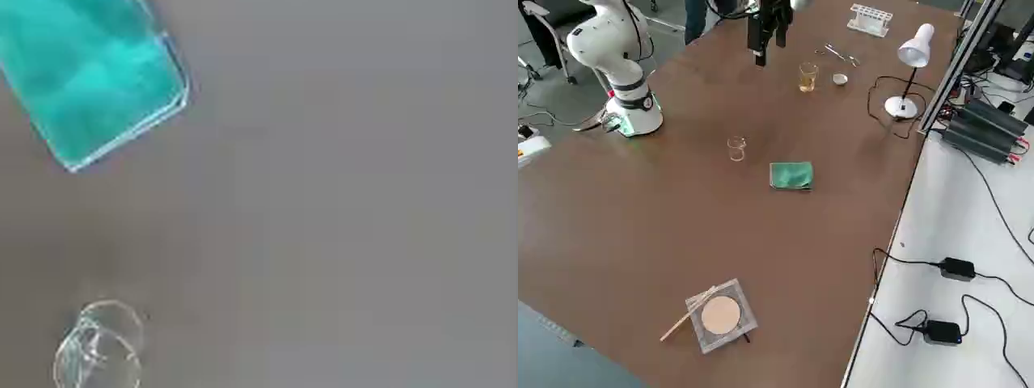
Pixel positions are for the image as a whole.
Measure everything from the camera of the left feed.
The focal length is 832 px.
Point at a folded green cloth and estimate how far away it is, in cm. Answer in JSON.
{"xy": [76, 50], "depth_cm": 59.5}
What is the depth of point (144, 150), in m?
0.619
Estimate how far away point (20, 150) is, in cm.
61.8
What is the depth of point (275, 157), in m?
0.621
